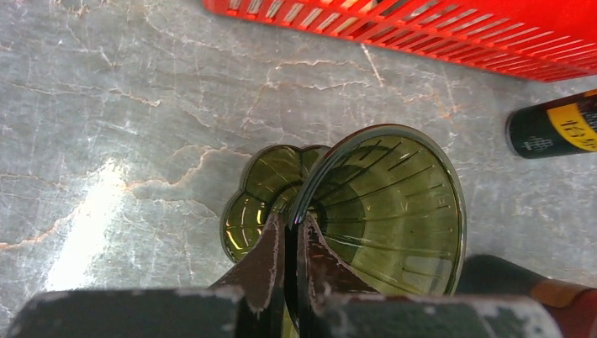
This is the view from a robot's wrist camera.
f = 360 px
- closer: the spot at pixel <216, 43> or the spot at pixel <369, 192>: the spot at pixel <369, 192>
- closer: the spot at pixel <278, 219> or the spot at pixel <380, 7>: the spot at pixel <278, 219>
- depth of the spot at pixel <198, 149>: 28.0 centimeters
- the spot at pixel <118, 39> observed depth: 26.5 centimeters
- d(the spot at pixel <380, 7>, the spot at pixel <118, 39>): 18.7 centimeters
